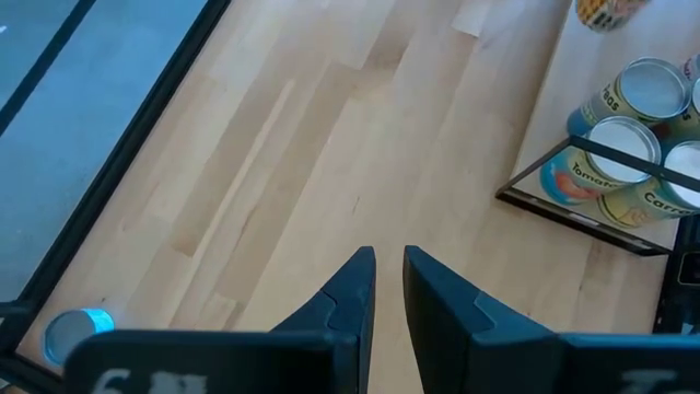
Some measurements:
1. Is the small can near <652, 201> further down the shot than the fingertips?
no
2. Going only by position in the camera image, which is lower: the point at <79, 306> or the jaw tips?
the point at <79, 306>
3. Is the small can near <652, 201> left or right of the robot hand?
right
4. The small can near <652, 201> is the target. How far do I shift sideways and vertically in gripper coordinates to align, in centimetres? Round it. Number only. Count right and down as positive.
(29, 6)
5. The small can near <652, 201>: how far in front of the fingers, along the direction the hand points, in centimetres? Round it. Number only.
23
